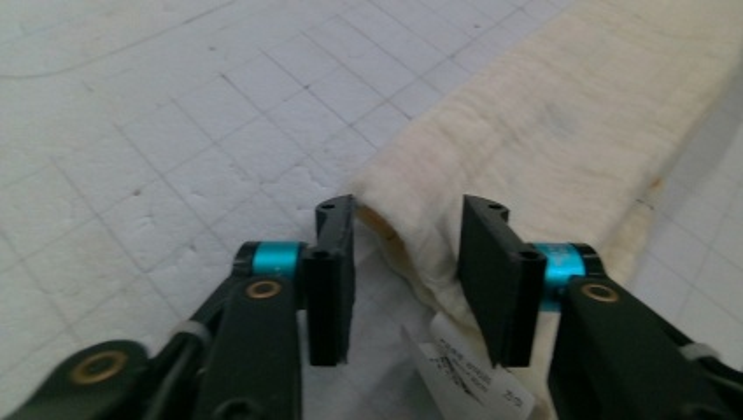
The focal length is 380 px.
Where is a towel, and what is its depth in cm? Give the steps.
Pixel: (556, 137)
Endpoints: (505, 52), (644, 237)
Size in the image = sqrt((644 - 505)^2 + (237 - 52)^2) = 231 px
Physical size: about 8.1 cm
Depth = focal length * physical size / size in the image = 380 * 8.1 / 231 = 13.3 cm
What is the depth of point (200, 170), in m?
0.120
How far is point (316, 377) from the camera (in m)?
0.097
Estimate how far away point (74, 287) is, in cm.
9.9
